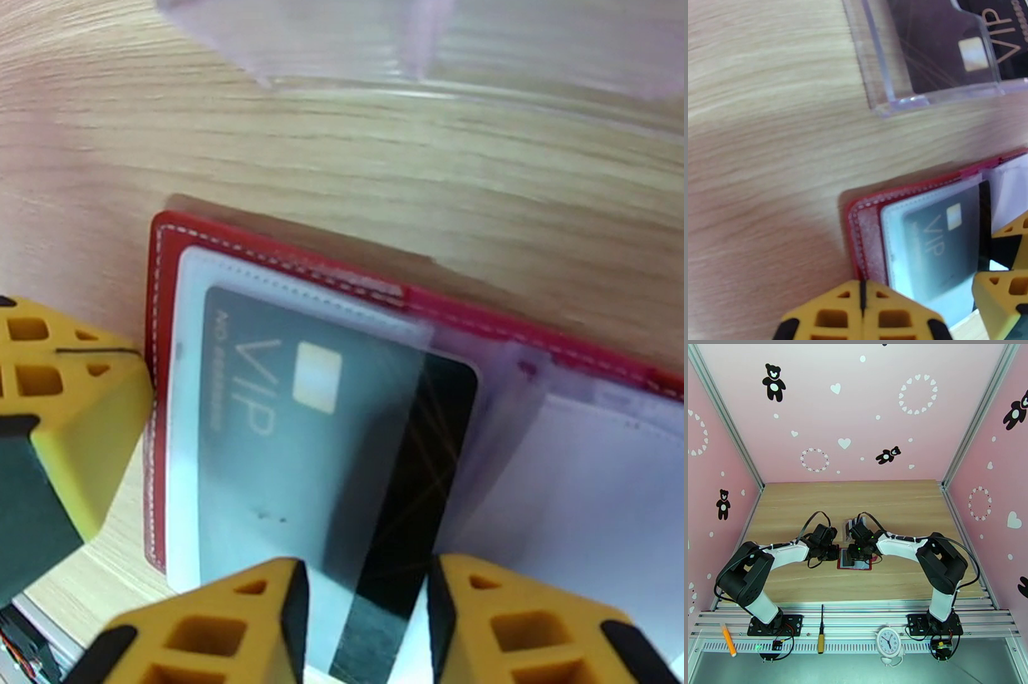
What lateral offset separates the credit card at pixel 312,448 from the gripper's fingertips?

Seen from the wrist camera, the credit card at pixel 312,448 is offset from the fingertips by 0.011 m to the left.

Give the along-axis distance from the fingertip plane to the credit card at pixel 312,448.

The forward offset of the credit card at pixel 312,448 from the gripper's fingertips along the approach axis is 0.017 m.

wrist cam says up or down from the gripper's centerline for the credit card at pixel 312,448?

In the wrist camera image, pointing straight at the credit card at pixel 312,448 requires the gripper to move up.

